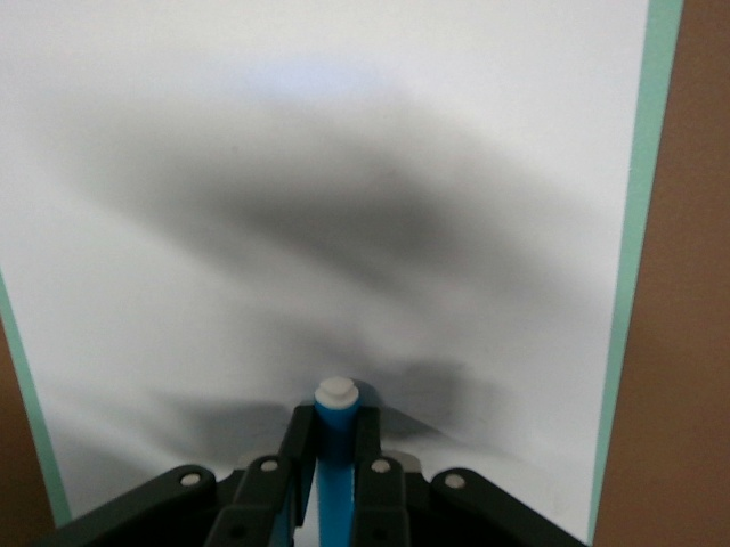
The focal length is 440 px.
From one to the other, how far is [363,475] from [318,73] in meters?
0.115

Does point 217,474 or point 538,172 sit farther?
point 217,474

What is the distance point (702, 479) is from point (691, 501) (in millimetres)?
11

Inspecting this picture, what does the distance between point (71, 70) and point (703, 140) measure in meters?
0.195

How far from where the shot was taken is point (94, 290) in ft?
0.496

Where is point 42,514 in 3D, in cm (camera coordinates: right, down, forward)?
(-13.3, 9.8, 17.9)

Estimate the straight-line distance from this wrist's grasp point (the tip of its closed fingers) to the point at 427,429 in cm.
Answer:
3.3

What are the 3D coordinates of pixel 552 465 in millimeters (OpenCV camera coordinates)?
(71, 73, 169)

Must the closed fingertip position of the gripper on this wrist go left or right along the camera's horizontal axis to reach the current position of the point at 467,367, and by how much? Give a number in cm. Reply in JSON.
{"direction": "right", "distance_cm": 4.6}

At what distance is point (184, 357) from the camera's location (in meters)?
0.157

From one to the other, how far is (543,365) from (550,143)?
0.076 m

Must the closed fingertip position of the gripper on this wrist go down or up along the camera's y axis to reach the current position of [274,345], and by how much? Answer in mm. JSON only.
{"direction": "up", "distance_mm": 35}

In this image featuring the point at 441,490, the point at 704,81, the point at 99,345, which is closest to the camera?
the point at 441,490

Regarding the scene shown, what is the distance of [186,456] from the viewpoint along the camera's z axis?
0.555 feet

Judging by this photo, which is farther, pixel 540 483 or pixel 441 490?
pixel 540 483

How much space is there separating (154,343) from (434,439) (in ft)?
0.354

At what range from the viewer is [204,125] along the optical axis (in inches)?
5.33

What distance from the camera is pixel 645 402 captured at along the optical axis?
16.3cm

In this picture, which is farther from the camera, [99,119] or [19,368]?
[19,368]

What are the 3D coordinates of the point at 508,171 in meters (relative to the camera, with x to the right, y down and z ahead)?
(0.044, -0.033, 0.138)

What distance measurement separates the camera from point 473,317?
0.152 meters

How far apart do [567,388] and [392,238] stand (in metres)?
0.085

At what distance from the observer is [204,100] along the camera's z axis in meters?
0.133

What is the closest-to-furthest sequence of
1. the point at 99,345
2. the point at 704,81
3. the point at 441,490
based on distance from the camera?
the point at 441,490 < the point at 704,81 < the point at 99,345

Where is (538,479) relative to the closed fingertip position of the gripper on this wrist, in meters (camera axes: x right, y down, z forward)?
(0.077, 0.020, 0.007)

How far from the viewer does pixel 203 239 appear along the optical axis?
0.477ft

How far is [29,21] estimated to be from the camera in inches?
5.05
